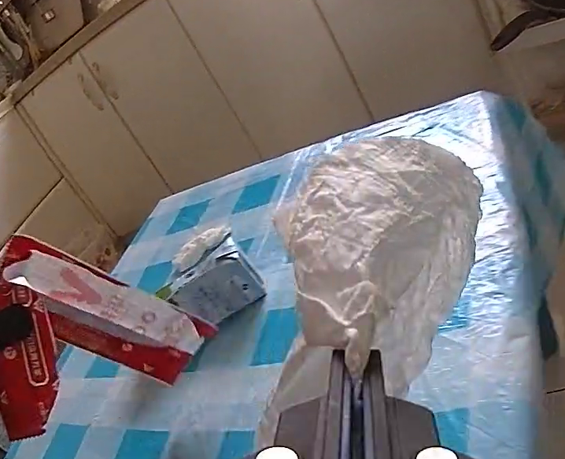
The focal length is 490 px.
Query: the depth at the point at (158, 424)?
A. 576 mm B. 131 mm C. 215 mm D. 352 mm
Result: D.
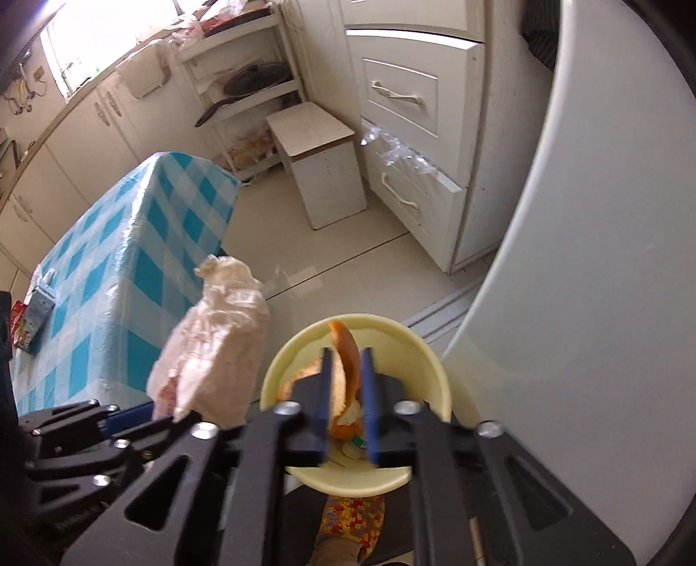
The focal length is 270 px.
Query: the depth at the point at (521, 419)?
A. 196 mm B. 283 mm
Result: A.
